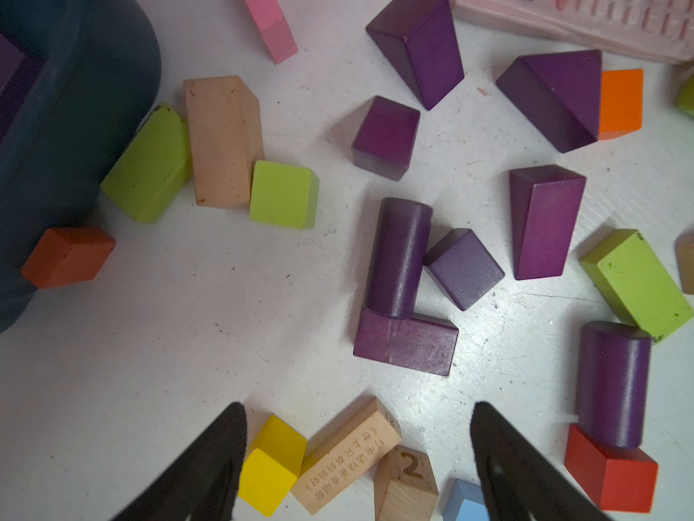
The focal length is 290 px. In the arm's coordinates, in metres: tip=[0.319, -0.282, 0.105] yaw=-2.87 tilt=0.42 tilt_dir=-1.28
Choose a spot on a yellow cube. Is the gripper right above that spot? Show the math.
Yellow cube: pixel (273, 464)
Where the gripper would land: (359, 341)
Offset right in the image ≈ -0.048 m
Offset up in the image ≈ -0.060 m
Image right, in the arm's axes = (cos(yaw), sin(yaw)) = (cos(-2.87), sin(-2.87)) = (-0.963, -0.268)
Image up, in the arm's axes = (-sin(yaw), cos(yaw)) = (0.268, -0.963)
Move = offset right × image right + offset up × image up = -0.048 × (-0.963, -0.268) + (-0.060) × (0.268, -0.963) = (0.030, 0.071) m
Goal = tip + move = (0.319, -0.282) + (0.030, 0.071) = (0.349, -0.211) m
Length of the move = √(0.030² + 0.071²) = 0.077 m
Lined up (within 0.02 m)? 0.077 ≥ 0.02, so no
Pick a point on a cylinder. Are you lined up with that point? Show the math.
Cylinder: pixel (400, 256)
Where the gripper would land: (359, 341)
Offset right in the image ≈ 0.021 m
Offset up in the image ≈ 0.047 m
Image right, in the arm's axes = (cos(yaw), sin(yaw)) = (cos(-2.87), sin(-2.87)) = (-0.963, -0.268)
Image up, in the arm's axes = (-sin(yaw), cos(yaw)) = (0.268, -0.963)
Move = offset right × image right + offset up × image up = 0.021 × (-0.963, -0.268) + 0.047 × (0.268, -0.963) = (-0.008, -0.051) m
Goal = tip + move = (0.319, -0.282) + (-0.008, -0.051) = (0.311, -0.333) m
Length of the move = √((-0.008)² + (-0.051)²) = 0.052 m
Lined up (within 0.02 m)? 0.052 ≥ 0.02, so no
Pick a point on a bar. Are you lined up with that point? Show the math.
Bar: pixel (404, 345)
Where the gripper would land: (359, 341)
Offset right in the image ≈ 0.026 m
Offset up in the image ≈ -0.002 m
Image right, in the arm's axes = (cos(yaw), sin(yaw)) = (cos(-2.87), sin(-2.87)) = (-0.963, -0.268)
Image up, in the arm's axes = (-sin(yaw), cos(yaw)) = (0.268, -0.963)
Move = offset right × image right + offset up × image up = 0.026 × (-0.963, -0.268) + (-0.002) × (0.268, -0.963) = (-0.026, -0.005) m
Goal = tip + move = (0.319, -0.282) + (-0.026, -0.005) = (0.293, -0.287) m
Length of the move = √((-0.026)² + (-0.005)²) = 0.026 m
Lined up (within 0.02 m)? 0.026 ≥ 0.02, so no
